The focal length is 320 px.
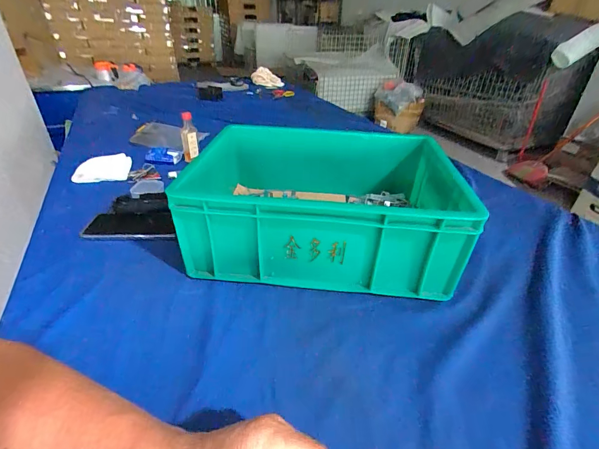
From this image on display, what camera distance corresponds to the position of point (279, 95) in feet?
4.863

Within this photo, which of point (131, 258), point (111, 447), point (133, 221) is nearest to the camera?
point (111, 447)

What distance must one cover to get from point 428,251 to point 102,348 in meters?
0.429

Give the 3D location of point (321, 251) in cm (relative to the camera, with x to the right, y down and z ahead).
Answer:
(2.9, 3.7, 43.6)

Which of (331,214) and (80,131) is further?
(80,131)

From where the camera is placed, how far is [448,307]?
1.451 feet

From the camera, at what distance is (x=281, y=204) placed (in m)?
0.392

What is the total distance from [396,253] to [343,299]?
99 millimetres

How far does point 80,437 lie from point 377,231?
0.347 meters

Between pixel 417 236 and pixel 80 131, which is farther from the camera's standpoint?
pixel 80 131

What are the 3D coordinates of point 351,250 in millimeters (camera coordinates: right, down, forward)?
(70, 35, 430)

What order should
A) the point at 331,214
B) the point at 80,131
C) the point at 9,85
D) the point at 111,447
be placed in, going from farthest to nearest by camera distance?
the point at 80,131
the point at 9,85
the point at 331,214
the point at 111,447

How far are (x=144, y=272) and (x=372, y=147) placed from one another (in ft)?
1.500

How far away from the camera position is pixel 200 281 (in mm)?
477

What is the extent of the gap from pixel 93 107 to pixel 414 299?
1.322 meters

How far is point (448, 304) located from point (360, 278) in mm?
125

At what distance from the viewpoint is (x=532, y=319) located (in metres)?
0.431

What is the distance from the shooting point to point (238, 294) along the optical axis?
1.521 feet

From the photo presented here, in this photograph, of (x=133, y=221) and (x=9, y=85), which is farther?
(x=9, y=85)

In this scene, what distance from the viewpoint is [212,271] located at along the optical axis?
471 millimetres

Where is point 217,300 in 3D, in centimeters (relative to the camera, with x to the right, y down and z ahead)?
(-11.6, 10.8, 45.8)

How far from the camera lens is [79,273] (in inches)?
18.53

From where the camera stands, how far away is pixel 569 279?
497 millimetres
